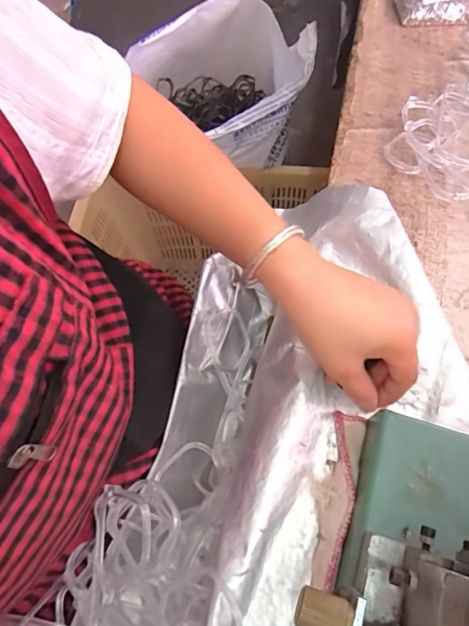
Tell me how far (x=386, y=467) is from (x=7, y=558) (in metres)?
0.23

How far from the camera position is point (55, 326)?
0.24 metres

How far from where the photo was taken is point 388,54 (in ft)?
1.72

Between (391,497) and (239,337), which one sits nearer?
(391,497)

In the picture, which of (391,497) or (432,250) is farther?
(432,250)

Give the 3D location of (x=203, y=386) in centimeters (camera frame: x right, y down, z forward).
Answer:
(-2.3, 6.7, 42.7)

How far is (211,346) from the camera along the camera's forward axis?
1.455 ft

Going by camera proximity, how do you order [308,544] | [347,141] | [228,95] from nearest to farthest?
[308,544] < [347,141] < [228,95]

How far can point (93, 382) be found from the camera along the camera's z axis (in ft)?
0.94

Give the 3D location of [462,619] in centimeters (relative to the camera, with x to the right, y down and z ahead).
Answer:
(10.1, 13.2, 18.5)

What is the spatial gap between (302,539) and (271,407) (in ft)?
0.31

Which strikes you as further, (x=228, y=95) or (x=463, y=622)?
(x=228, y=95)

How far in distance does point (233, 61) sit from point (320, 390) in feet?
3.06

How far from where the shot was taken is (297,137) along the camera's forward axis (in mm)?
1568

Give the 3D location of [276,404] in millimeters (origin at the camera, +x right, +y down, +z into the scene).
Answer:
(39, 72, 354)

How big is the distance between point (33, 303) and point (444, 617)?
238 millimetres

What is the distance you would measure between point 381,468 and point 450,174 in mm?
325

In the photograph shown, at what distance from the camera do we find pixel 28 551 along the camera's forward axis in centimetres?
27.4

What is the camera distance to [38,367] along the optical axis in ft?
0.77

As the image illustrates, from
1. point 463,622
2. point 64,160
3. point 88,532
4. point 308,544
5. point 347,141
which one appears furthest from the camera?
point 347,141

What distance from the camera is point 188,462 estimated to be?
1.378 ft

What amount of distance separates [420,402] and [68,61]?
0.35 m

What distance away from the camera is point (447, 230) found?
16.27 inches
